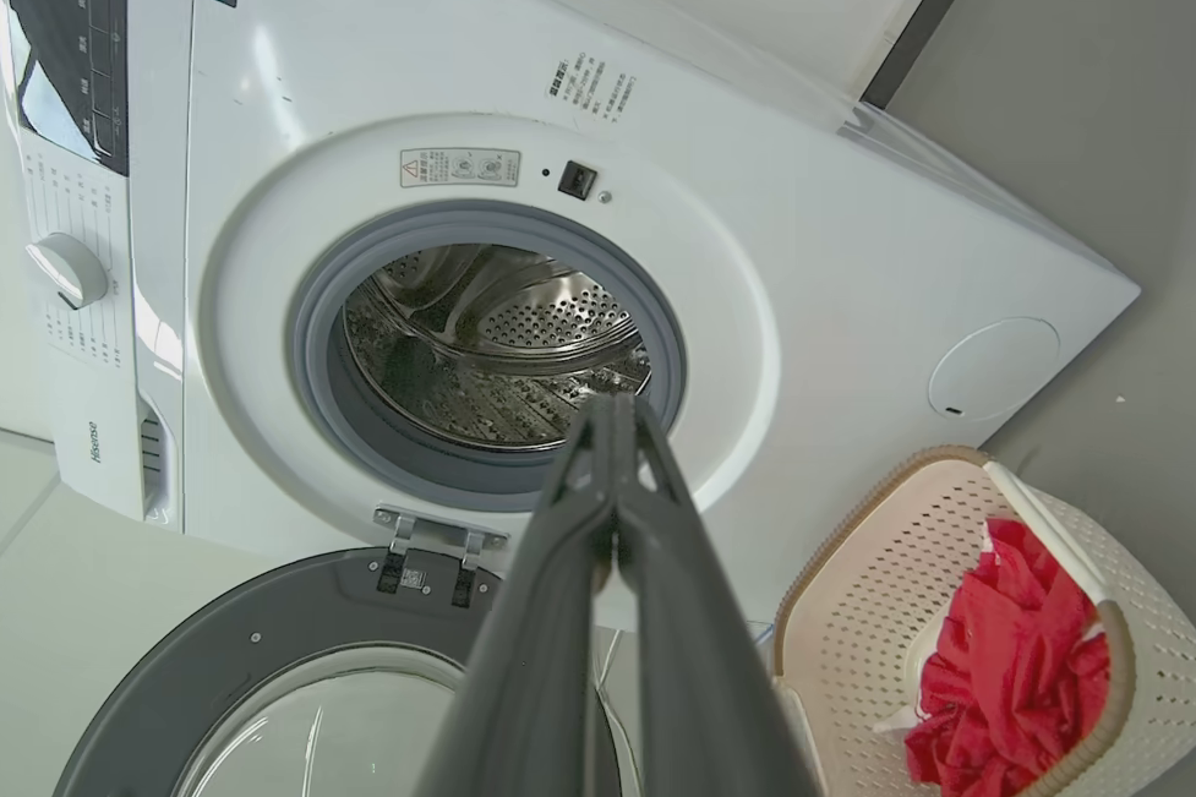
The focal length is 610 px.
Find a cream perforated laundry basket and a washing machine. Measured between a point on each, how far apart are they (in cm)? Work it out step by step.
Cream perforated laundry basket: pixel (868, 601), depth ≈ 59.2 cm
Washing machine: pixel (438, 200), depth ≈ 43.0 cm
Offset across the image ≈ 50.9 cm
Depth offset = 59.2 − 43.0 = 16.2 cm
Total distance = √(offset across the image² + depth offset²) = √(50.9² + 16.2²) = 53.4 cm
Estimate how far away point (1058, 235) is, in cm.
47.2
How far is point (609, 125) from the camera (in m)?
0.380
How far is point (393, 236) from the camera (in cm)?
44.3
